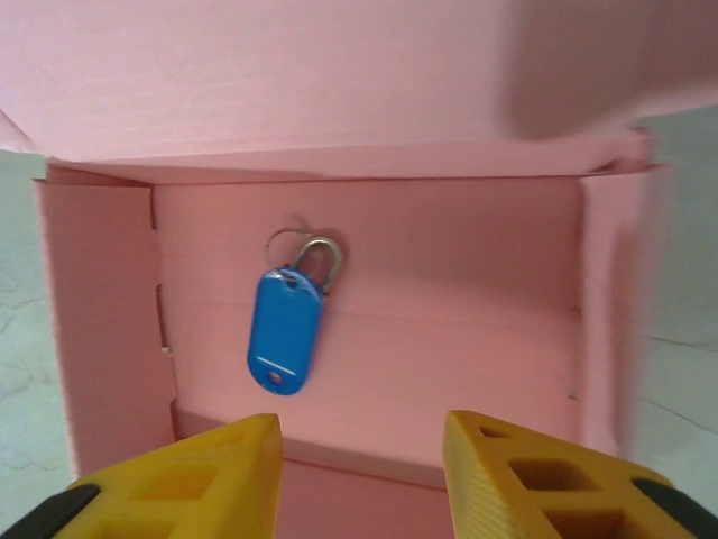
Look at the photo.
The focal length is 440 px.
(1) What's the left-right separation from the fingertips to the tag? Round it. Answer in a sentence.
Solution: To be in line with the tag, the fingertips should slide 2 cm to the left.
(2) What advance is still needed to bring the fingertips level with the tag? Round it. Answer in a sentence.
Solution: Depth-wise, along the approach, the tag lies in front of the fingers by 5 cm.
